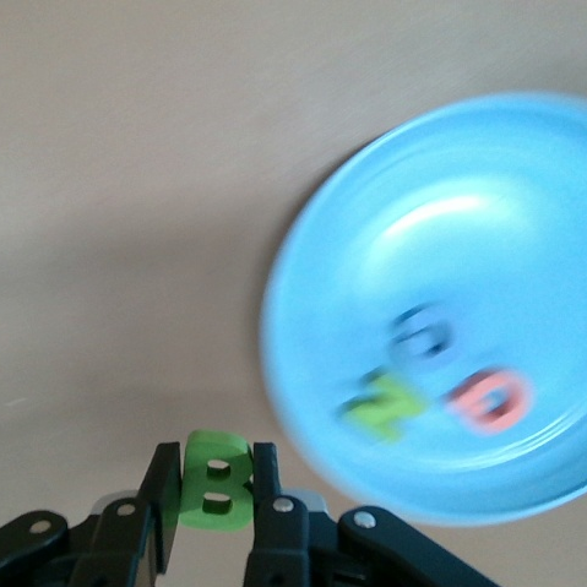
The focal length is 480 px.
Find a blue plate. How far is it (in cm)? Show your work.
Pixel: (449, 309)
Edge pixels: (449, 107), (449, 523)
Size in the image = 523 - 107 = 416 px
Real size ≈ 19.4 cm
Distance from the camera = focal length · real size / size in the image = 480 · 19.4 / 416 = 22.4 cm
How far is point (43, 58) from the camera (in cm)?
21.1
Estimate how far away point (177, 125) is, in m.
0.216
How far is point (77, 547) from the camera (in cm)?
10.9
